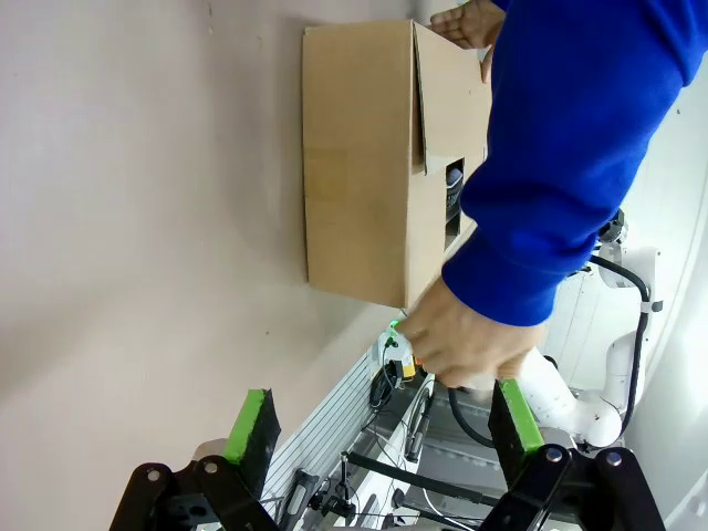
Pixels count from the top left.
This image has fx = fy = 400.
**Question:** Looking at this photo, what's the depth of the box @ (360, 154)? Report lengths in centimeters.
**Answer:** The depth is 31.5 cm.

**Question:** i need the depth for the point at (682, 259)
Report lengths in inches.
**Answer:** Around 85.1 in.

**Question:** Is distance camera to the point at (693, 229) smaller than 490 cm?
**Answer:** Yep.

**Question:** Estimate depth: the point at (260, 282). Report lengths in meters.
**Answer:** Close to 0.337 m.

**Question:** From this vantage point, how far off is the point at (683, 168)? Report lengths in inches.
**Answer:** Around 78.5 in.

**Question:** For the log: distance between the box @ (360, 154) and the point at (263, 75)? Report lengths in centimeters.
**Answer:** They're about 10.0 cm apart.

